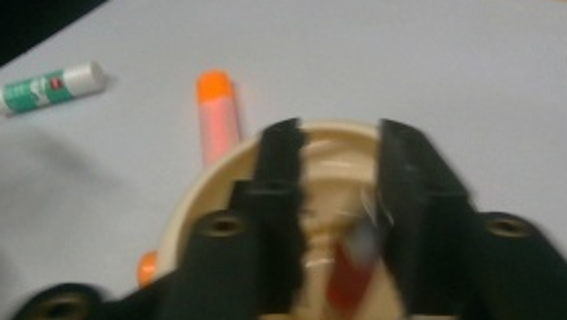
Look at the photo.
Do you think pixel (451,141) or pixel (21,145) is closer to the camera? Between pixel (451,141) and pixel (21,145), the one more in the foreground is pixel (451,141).
How much farther from the camera is pixel (304,27) than pixel (141,231)? In this image, pixel (304,27) is behind pixel (141,231) by roughly 11.3 cm.
Distance of pixel (521,49) from camera < 50 cm? Yes or no? Yes
Quick check: how far is pixel (521,49) from pixel (141,231)? The real-world distance between pixel (521,49) and pixel (141,231) is approximately 28.3 cm.
please estimate depth for pixel (13,127) The scene depth at pixel (13,127) is 38.7 cm.
